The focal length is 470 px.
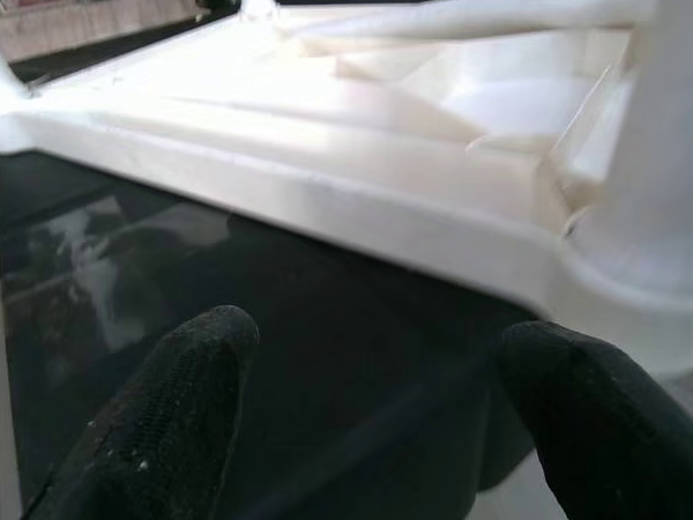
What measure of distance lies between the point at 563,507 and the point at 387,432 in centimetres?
8.8

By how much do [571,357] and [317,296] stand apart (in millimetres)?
140

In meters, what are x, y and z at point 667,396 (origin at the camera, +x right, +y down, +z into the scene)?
(0.046, 0.020, 0.066)

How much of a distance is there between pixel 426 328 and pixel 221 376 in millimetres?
122

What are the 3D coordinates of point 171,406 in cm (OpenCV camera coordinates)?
(-2.4, 2.0, 6.5)

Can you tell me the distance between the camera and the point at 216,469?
0.249 feet

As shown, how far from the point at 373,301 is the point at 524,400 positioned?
116mm

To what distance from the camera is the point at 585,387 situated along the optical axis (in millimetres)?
73

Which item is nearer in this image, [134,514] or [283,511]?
[134,514]

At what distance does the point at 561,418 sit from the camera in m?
0.076

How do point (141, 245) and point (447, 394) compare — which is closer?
point (447, 394)

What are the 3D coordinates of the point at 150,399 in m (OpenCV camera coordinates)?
(-0.028, 0.020, 0.066)

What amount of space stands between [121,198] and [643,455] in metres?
0.321

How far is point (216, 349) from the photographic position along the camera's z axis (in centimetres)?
8.0

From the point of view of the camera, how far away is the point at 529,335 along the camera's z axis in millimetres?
91

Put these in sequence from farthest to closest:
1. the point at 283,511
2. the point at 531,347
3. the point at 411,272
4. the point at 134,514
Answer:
the point at 411,272
the point at 283,511
the point at 531,347
the point at 134,514

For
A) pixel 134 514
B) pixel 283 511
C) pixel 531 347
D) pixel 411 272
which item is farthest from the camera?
pixel 411 272

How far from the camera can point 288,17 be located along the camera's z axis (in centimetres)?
50.5

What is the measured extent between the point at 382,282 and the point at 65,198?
0.245 meters

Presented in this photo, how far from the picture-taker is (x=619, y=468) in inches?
2.54

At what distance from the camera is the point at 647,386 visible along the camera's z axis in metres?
0.068

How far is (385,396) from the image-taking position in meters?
0.169
